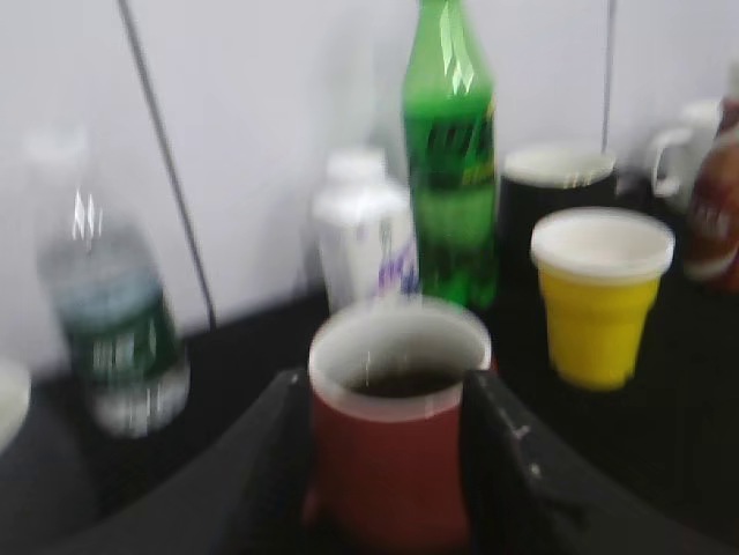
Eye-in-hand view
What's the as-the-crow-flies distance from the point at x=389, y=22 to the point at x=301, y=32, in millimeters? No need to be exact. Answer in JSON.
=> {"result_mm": 75}
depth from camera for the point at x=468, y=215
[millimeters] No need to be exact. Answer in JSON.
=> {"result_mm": 391}
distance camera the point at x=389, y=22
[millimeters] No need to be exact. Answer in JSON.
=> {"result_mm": 443}
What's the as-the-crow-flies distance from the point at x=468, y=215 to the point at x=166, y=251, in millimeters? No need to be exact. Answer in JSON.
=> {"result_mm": 228}
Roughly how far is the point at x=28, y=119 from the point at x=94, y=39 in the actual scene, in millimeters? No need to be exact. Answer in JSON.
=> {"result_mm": 64}
